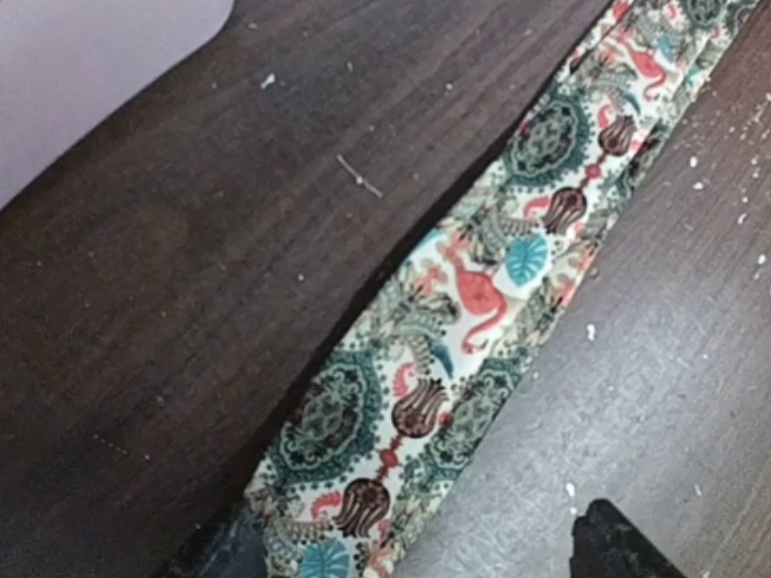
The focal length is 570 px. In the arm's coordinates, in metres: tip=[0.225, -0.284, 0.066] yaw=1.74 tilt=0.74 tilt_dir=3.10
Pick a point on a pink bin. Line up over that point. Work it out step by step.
Pink bin: at (4, 44)
Where the gripper would land: (381, 489)
Error right in the picture ≈ -0.091 m
Error up in the picture ≈ 0.090 m
Picture right, in the arm's axes = (cos(yaw), sin(yaw)) = (cos(1.74), sin(1.74)) = (-0.168, 0.986)
Picture up, in the arm's axes = (-sin(yaw), cos(yaw)) = (-0.986, -0.168)
Move = error right × picture right + error up × picture up = -0.091 × (-0.168, 0.986) + 0.090 × (-0.986, -0.168) = (-0.073, -0.105) m
Target = tip + move = (0.225, -0.284) + (-0.073, -0.105) = (0.152, -0.389) m
Length of the move = √((-0.073)² + (-0.105)²) = 0.128 m
Lined up before the move (within 0.02 m)? 0.128 ≥ 0.02, so no
